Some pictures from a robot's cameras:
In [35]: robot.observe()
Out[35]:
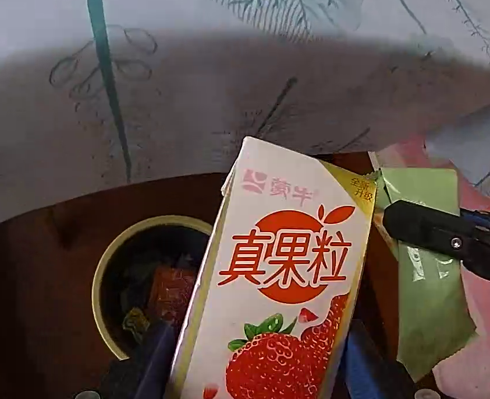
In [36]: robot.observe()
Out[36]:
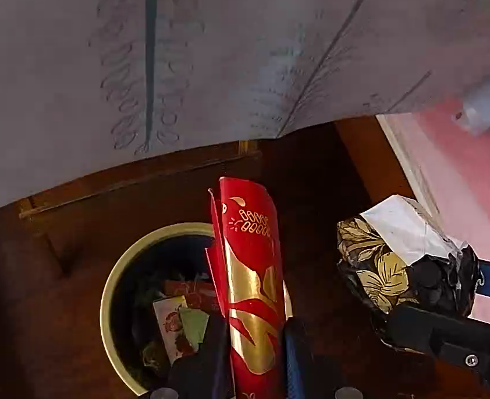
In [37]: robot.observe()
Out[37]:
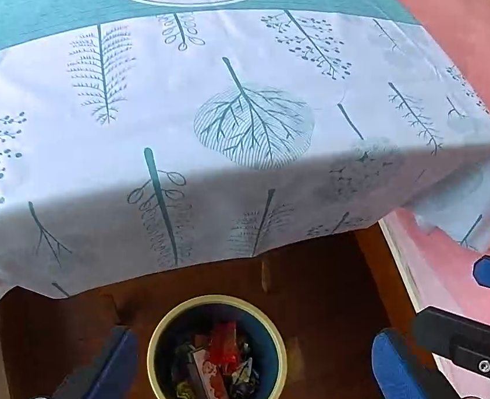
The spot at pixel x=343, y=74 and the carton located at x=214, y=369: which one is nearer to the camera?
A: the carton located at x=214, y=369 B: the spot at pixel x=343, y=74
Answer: B: the spot at pixel x=343, y=74
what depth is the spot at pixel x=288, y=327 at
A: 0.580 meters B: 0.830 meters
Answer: B: 0.830 meters
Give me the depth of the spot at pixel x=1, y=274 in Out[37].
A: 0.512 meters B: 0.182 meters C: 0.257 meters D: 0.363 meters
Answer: C: 0.257 meters
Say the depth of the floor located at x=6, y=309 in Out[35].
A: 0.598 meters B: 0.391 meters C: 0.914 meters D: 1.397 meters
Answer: A: 0.598 meters
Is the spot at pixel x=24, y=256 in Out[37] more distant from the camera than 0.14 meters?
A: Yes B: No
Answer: A: Yes
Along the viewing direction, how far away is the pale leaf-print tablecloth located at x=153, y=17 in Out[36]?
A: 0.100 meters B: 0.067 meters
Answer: A: 0.100 meters
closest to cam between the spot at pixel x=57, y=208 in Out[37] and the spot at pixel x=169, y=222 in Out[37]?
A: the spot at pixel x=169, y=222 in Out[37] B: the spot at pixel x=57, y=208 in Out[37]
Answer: B: the spot at pixel x=57, y=208 in Out[37]
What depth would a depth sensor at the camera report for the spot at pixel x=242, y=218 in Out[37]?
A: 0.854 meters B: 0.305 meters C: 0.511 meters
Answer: B: 0.305 meters
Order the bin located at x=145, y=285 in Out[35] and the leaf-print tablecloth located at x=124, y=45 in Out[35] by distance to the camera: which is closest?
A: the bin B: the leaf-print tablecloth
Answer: B: the leaf-print tablecloth
